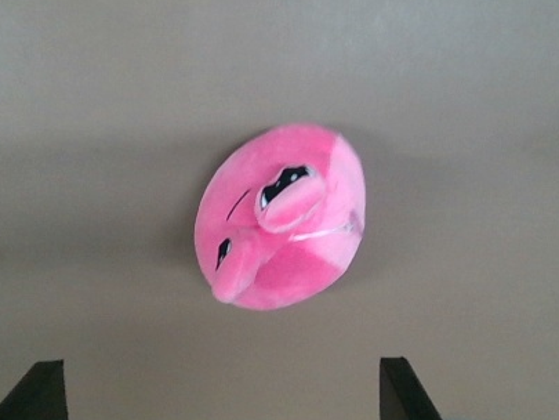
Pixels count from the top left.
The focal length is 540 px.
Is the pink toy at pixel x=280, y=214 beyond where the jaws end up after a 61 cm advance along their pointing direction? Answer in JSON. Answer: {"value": false}
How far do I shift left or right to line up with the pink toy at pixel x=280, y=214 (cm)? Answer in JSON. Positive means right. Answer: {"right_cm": 3.0}
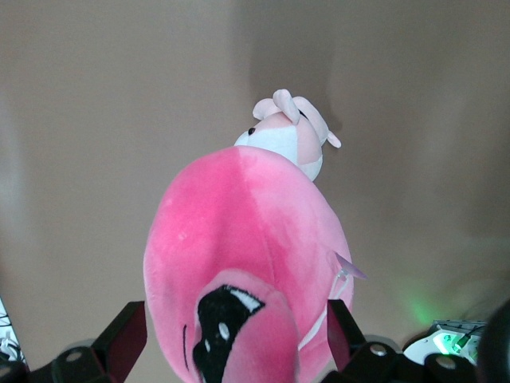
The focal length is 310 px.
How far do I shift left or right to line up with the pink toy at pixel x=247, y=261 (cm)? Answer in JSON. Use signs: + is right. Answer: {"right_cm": 0.6}
